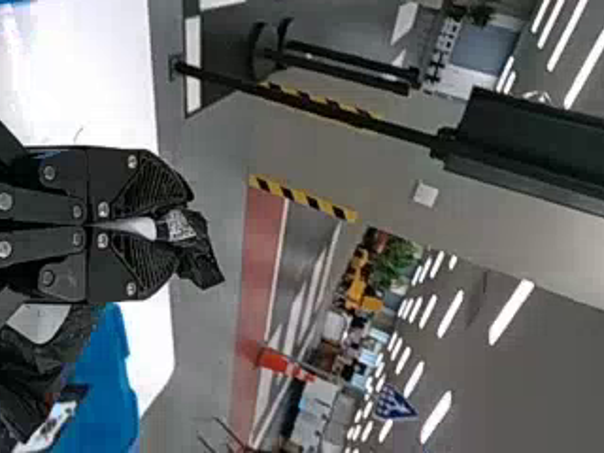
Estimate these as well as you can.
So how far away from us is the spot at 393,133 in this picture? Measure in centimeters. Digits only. 150.1
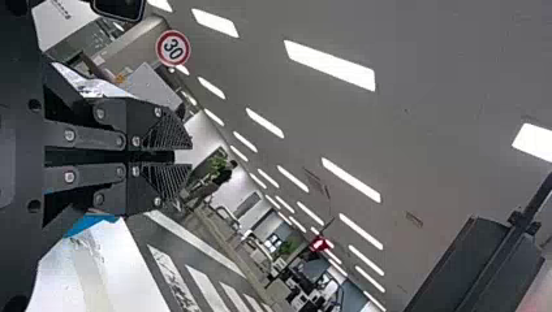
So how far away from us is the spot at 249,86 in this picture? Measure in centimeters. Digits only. 520.5
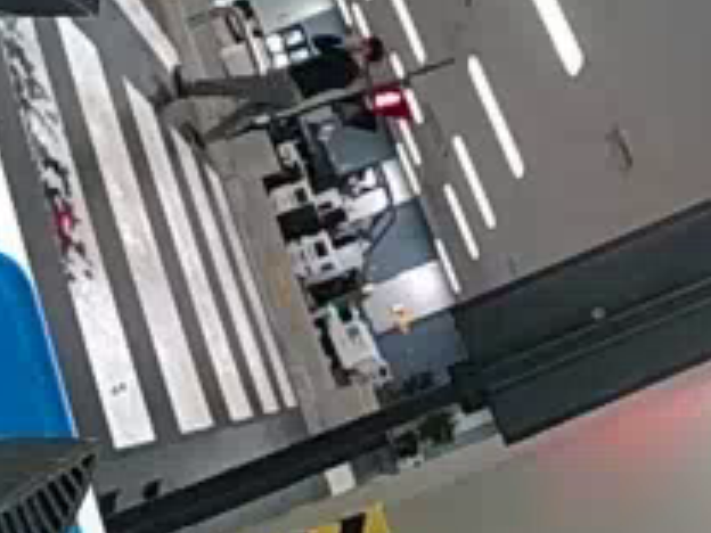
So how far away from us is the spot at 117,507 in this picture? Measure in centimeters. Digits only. 243.7
